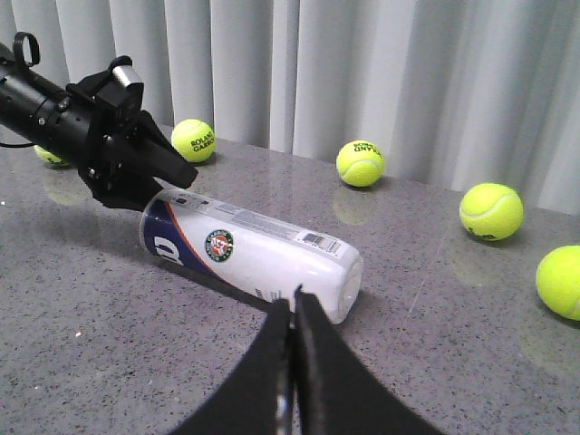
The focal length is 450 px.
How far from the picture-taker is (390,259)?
1.615ft

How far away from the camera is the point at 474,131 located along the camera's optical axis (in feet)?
2.091

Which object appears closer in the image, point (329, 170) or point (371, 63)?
point (371, 63)

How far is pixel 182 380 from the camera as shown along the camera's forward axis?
335mm

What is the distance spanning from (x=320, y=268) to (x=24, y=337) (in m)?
0.249

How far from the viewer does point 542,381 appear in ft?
1.145

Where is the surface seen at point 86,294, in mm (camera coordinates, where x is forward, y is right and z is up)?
(420, -187, -81)

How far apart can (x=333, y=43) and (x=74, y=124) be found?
423 millimetres

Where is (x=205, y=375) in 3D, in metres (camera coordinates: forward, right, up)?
(0.341, -0.062, -0.128)

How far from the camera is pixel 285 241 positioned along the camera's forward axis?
38.1 centimetres

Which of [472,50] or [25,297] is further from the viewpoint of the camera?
[472,50]

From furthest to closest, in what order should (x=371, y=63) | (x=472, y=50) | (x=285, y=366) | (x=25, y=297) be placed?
(x=371, y=63) → (x=472, y=50) → (x=25, y=297) → (x=285, y=366)

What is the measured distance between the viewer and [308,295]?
0.360 ft

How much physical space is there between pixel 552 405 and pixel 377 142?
0.449 m

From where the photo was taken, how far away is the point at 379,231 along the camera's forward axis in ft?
1.794

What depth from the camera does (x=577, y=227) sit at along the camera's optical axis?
57.6 centimetres

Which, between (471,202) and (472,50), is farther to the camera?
(472,50)

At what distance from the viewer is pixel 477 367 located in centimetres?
35.9

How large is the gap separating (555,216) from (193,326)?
500 mm

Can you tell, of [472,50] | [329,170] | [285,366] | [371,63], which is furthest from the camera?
[329,170]

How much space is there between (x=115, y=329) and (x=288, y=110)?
1.549 feet

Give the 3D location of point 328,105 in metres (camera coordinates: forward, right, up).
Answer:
(0.715, 0.066, 0.162)

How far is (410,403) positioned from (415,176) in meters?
0.448
